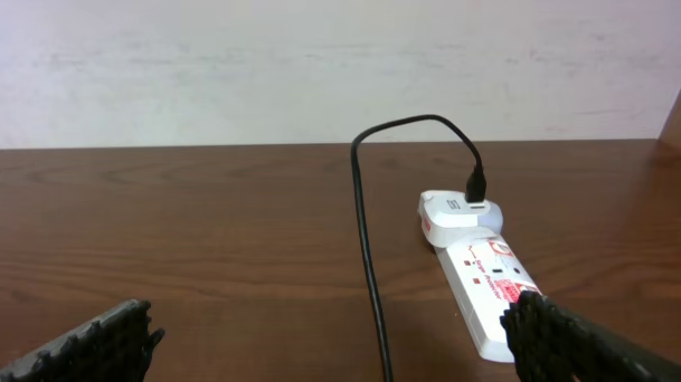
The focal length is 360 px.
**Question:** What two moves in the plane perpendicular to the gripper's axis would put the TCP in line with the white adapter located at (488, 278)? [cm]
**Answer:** 13.9 centimetres right, 11.4 centimetres down

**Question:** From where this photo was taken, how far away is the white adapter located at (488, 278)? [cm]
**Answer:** 30.0 centimetres

